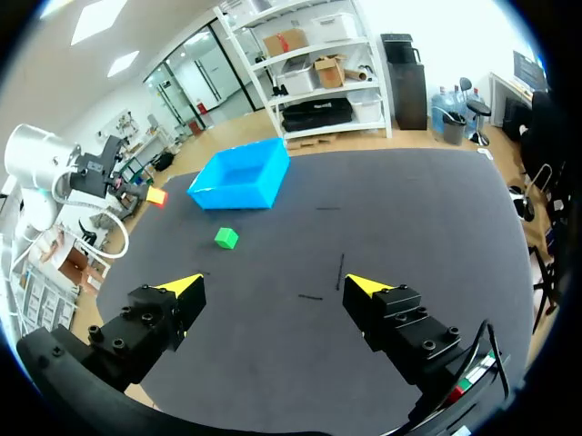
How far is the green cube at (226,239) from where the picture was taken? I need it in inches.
14.1 in.
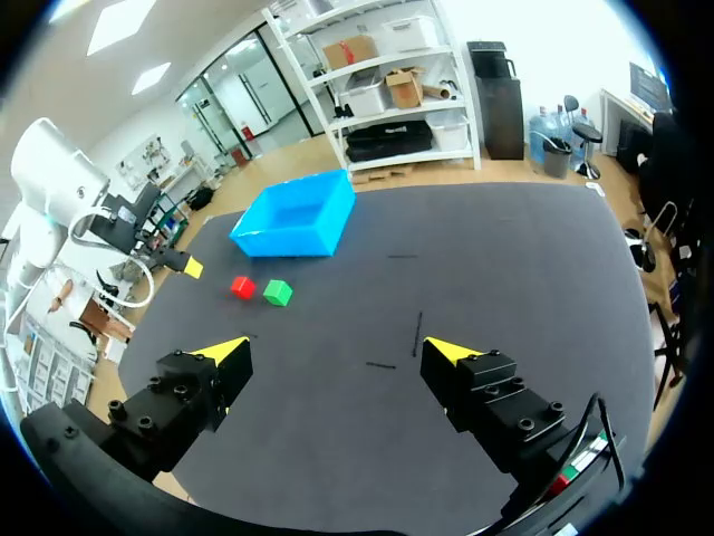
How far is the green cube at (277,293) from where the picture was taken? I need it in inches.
14.1 in.
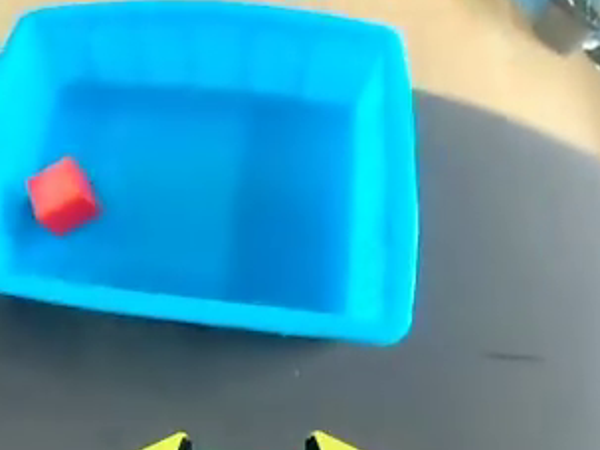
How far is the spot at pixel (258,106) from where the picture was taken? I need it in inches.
10.6 in.
